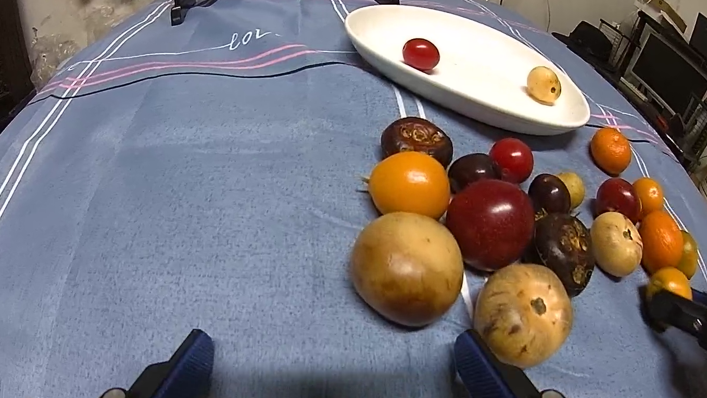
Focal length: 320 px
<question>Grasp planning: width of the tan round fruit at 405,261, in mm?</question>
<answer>43 mm.</answer>
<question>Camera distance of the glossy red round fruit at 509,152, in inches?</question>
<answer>6.5 in.</answer>
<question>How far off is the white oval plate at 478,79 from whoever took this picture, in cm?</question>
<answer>25.8 cm.</answer>
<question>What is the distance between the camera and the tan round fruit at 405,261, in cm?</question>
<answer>10.7 cm.</answer>
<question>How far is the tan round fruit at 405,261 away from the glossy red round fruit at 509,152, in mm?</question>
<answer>116 mm.</answer>
